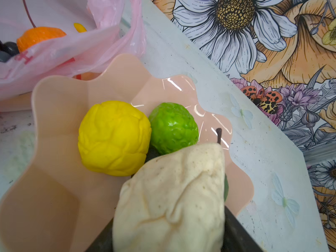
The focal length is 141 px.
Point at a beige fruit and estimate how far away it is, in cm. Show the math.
Location: (172, 185)
Opposite edges: (119, 197), (223, 197)
Size in the image = 223 - 119 = 104 px
Real size: about 5.6 cm
Distance = focal length * real size / size in the image = 141 * 5.6 / 104 = 7.6 cm
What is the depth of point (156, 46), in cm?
34.7
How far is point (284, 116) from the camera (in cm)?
52.3
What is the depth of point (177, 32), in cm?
44.3
